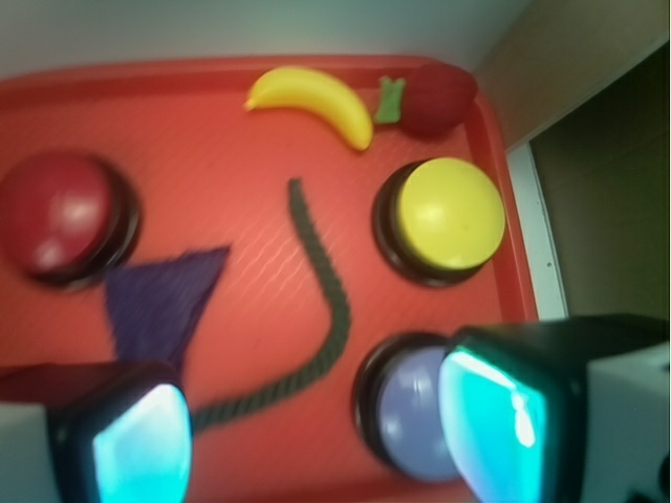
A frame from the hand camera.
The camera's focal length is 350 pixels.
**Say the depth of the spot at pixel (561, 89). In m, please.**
0.187 m.

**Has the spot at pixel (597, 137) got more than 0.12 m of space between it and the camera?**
Yes.

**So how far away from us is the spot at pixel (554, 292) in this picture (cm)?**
25.6 cm.

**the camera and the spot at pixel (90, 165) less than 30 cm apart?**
Yes.

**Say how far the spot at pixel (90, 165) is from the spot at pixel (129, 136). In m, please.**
0.038 m.

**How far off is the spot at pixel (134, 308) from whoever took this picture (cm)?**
20.0 cm.

